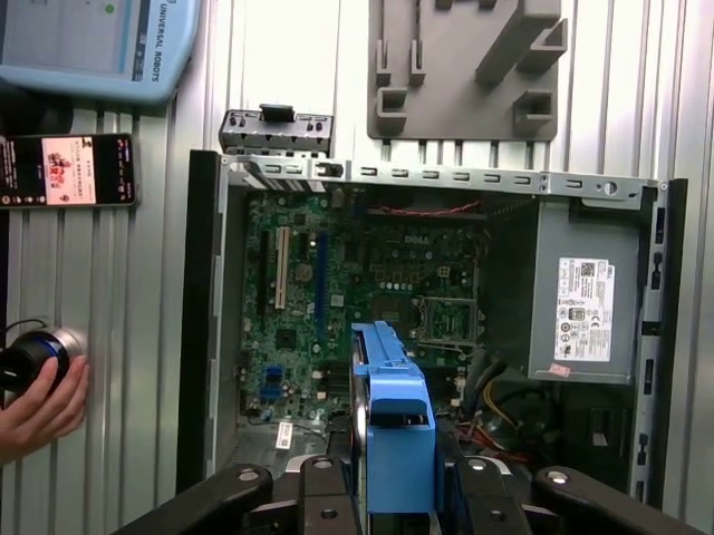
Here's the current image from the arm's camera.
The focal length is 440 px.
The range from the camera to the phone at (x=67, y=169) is 47 cm.
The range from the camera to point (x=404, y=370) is 15 cm.
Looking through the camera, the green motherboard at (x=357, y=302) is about 47 cm away.
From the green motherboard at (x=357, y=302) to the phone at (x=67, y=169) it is 34 cm.
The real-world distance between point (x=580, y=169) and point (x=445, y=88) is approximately 17 cm.
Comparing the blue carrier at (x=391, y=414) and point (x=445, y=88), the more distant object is point (x=445, y=88).
